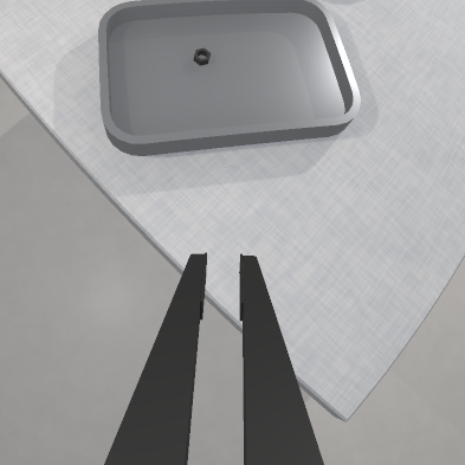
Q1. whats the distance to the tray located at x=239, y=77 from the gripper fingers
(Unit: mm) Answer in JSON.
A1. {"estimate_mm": 239}

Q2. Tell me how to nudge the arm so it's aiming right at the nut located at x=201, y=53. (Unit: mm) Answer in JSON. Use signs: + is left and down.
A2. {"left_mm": 24, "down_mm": -25}

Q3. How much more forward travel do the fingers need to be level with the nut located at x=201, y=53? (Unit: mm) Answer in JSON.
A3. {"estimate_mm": 249}

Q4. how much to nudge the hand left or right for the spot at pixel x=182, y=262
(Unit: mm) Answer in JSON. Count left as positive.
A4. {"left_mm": 31}

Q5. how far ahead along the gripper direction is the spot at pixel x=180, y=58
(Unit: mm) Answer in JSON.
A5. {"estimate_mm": 245}

